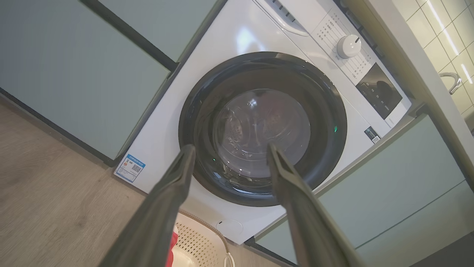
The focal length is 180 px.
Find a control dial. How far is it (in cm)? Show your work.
Pixel: (349, 46)
Opposite edges: (336, 49), (361, 43)
Span in pixels = √((361 - 336)² + (49 - 43)²) = 26 px
True span ≈ 6.4 cm
Distance from the camera = focal length × true span / span in pixels = 180 × 6.4 / 26 = 44.3 cm
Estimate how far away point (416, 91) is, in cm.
51.7
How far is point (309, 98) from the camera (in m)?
0.489
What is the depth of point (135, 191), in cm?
68.5
